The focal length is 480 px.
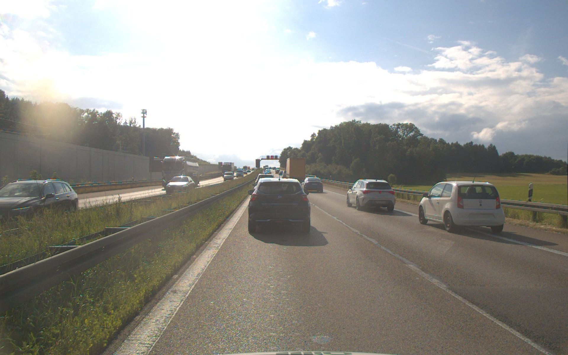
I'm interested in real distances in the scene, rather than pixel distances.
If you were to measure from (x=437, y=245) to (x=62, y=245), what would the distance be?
325 inches

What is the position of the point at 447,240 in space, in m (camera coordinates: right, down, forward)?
(3.98, 1.57, 11.98)

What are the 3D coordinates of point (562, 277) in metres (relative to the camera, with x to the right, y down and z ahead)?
(4.34, 1.55, 7.56)

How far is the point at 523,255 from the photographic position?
32.2ft

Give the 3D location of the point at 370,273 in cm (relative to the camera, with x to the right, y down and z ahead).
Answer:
(133, 152, 775)

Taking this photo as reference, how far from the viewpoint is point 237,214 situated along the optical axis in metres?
18.9

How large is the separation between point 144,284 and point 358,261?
158 inches

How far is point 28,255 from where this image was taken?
509 centimetres

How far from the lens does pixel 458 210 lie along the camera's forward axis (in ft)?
45.5

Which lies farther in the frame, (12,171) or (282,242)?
(12,171)

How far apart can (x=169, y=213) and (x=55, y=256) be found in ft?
19.6

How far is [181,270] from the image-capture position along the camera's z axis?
7.82 metres

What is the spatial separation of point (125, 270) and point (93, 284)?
0.70 metres

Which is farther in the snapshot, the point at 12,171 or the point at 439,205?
the point at 12,171

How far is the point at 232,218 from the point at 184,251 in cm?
878

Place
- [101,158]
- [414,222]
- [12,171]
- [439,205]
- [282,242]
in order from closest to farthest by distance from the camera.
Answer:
[282,242] → [439,205] → [414,222] → [12,171] → [101,158]

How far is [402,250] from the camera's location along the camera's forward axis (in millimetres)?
10173

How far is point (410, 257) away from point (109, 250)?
5.75 m

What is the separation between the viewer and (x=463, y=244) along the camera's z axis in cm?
1129

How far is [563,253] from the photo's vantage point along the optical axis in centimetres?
1035

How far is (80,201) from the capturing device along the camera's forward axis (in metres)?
9.79

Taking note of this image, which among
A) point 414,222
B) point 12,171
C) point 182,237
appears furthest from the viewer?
point 12,171
